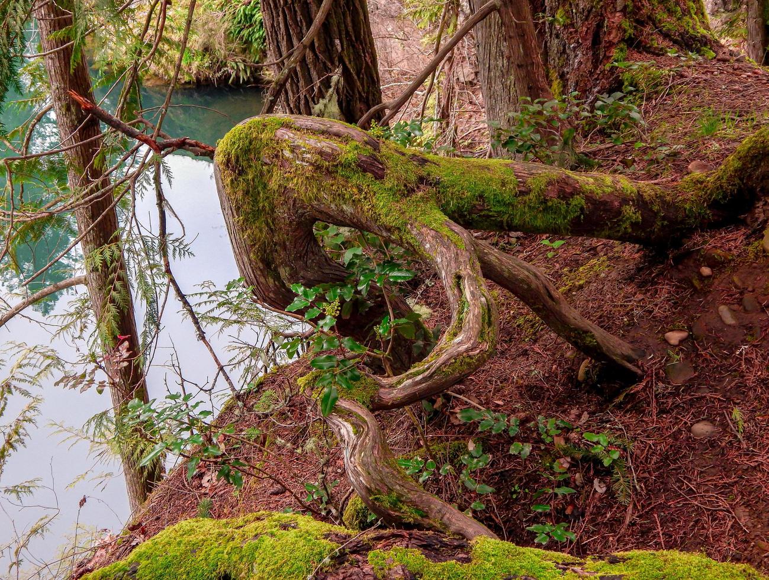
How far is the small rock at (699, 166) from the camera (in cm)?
326.0
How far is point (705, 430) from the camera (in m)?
2.385
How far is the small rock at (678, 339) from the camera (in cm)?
269.1
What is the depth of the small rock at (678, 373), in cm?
259.4
